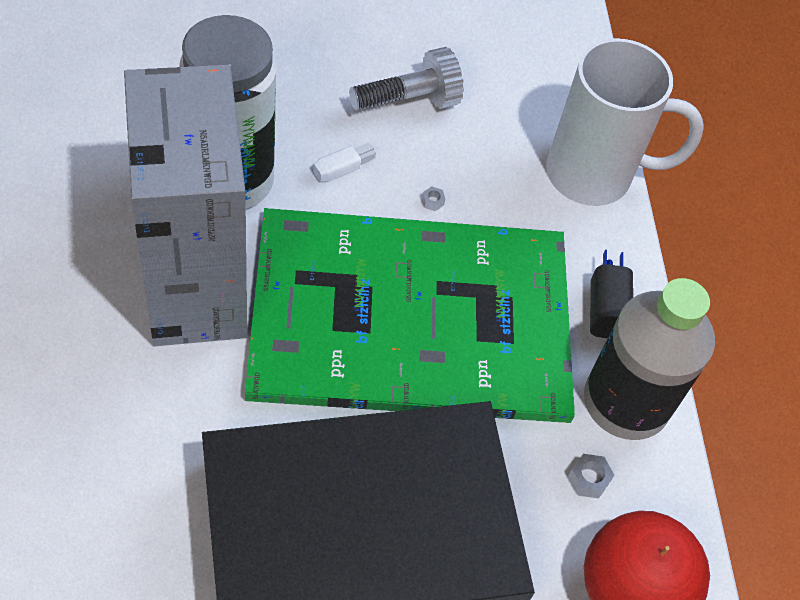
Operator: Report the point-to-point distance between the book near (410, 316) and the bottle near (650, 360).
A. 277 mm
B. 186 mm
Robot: B
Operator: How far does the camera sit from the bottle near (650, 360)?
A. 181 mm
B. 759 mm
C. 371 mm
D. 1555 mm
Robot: B
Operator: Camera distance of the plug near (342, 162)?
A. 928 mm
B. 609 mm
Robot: A
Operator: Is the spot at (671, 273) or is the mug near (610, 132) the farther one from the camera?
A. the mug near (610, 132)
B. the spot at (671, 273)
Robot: B
